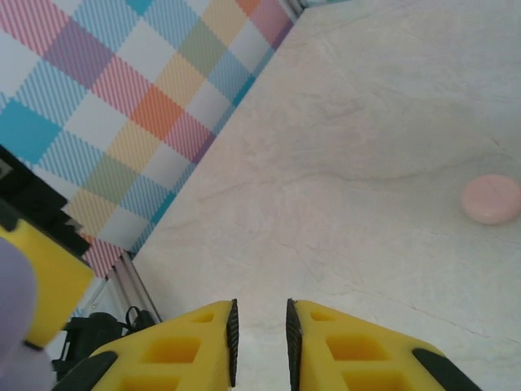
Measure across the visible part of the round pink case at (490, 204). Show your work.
Actual size ≈ 4.9 cm
Endpoints: (490, 174), (490, 225)
Size in pixels = 225 - 174 = 51 px
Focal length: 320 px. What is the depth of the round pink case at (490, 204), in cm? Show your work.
Depth = focal length * actual size / size in pixels = 320 * 4.9 / 51 = 30.7 cm
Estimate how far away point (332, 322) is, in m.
0.074
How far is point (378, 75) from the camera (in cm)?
48.9
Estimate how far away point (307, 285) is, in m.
0.398
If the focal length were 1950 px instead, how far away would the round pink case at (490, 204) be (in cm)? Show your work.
Depth = focal length * actual size / size in pixels = 1950 * 4.9 / 51 = 187.4 cm
